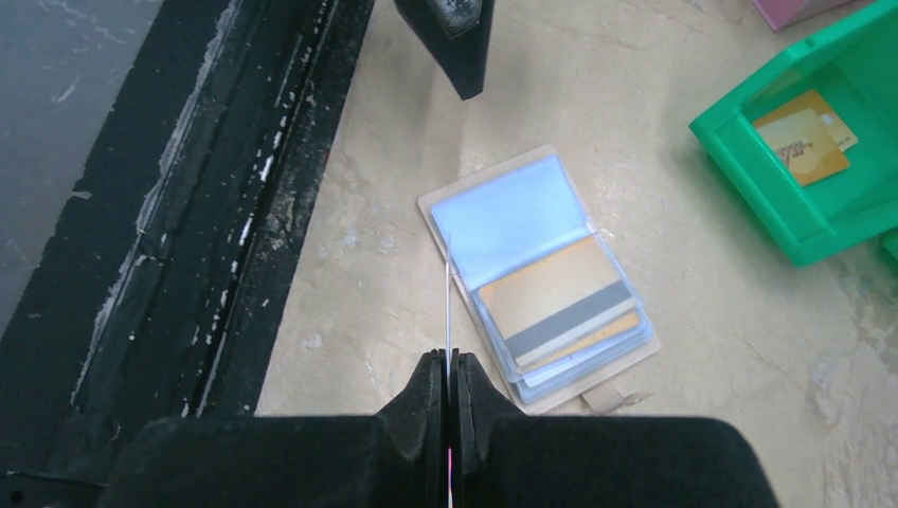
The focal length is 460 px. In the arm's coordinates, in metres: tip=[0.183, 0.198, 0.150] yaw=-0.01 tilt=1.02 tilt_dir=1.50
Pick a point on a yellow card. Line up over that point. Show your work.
Yellow card: pixel (796, 137)
Where the gripper would land: (430, 382)
Offset right in the picture ~ 0.278 m
Offset up in the picture ~ 0.177 m
Picture right, in the arm's axes = (cos(yaw), sin(yaw)) = (cos(-0.01), sin(-0.01)) = (1.000, -0.010)
Picture up, in the arm's axes = (-sin(yaw), cos(yaw)) = (0.010, 1.000)
Move = offset right * picture right + offset up * picture up = 0.278 * (1.000, -0.010) + 0.177 * (0.010, 1.000) = (0.280, 0.174) m
New position = tip + move = (0.183, 0.198) + (0.280, 0.174) = (0.463, 0.372) m
Length of the move = sqrt(0.280**2 + 0.174**2) = 0.330 m
Lined up before moving (within 0.02 m)? 0.330 >= 0.02, so no
